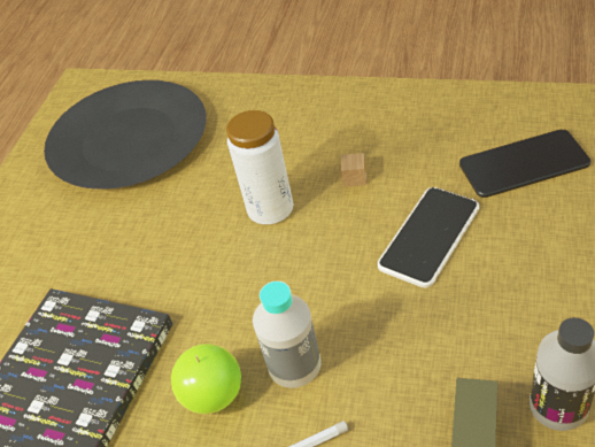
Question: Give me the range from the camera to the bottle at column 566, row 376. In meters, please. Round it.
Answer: 0.66 m

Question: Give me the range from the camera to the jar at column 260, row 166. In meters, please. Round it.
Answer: 0.89 m

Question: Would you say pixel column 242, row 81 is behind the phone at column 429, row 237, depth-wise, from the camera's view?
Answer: yes

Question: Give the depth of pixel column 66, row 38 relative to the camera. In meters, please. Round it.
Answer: 2.50 m

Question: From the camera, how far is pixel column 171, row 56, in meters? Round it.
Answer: 2.34 m

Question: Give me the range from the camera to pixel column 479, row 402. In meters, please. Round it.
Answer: 0.71 m

